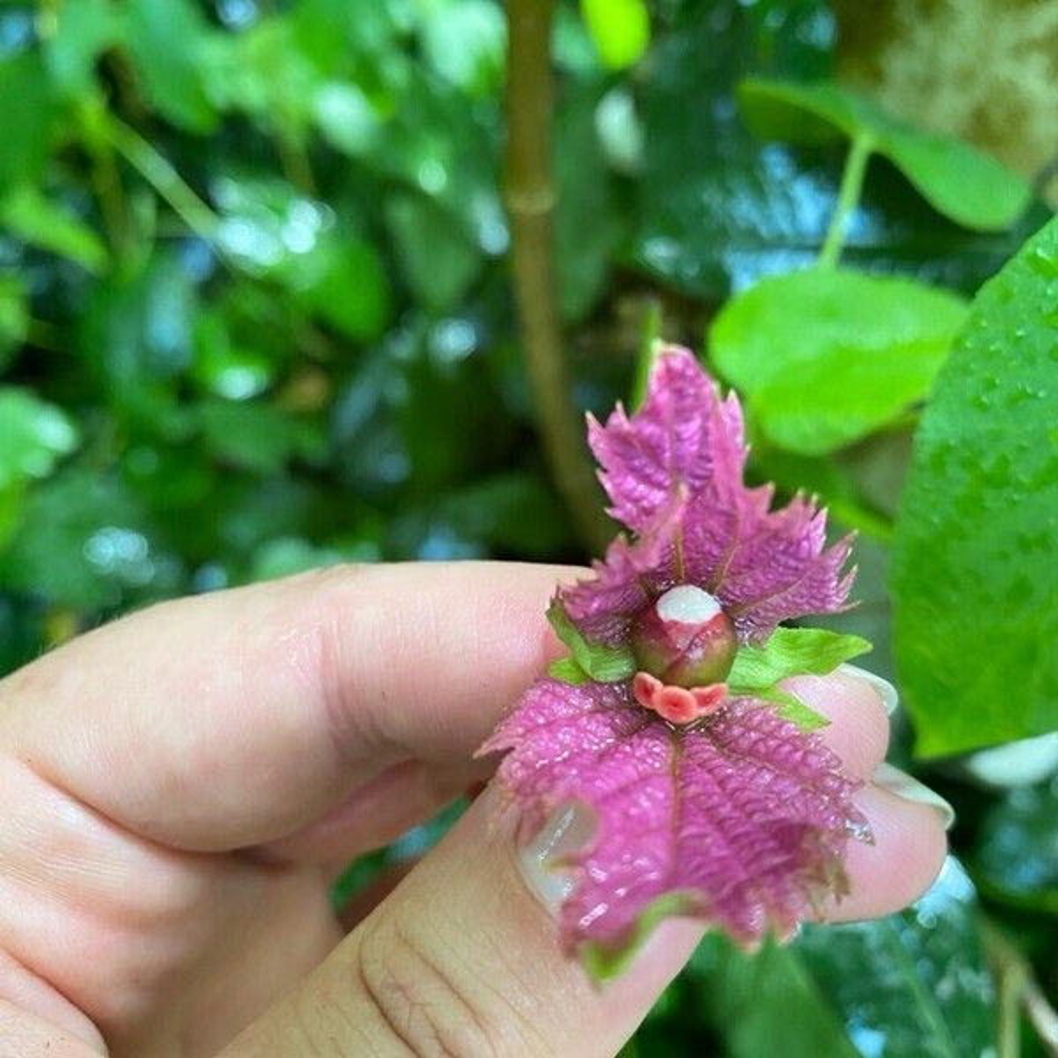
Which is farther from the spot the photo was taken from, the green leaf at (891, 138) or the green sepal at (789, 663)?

green leaf

